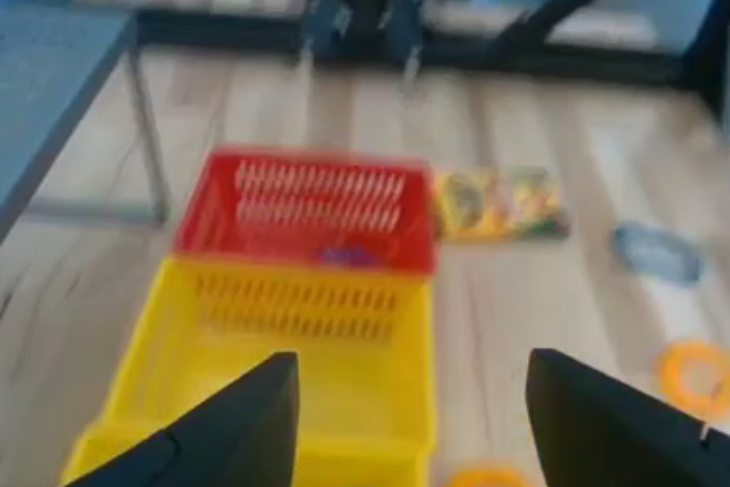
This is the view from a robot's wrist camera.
Projected onto the approach axis, the distance from the fingertips to the yellow basket located at 337,470 comes to 13.8 cm.
The red basket located at 320,210 sits 35.1 cm from the gripper's fingertips.
The off-center distance of the yellow basket located at 337,470 from the gripper centerline is 2.3 cm left.
To point straight at the yellow basket located at 337,470, the robot's hand shifts in its camera picture down.
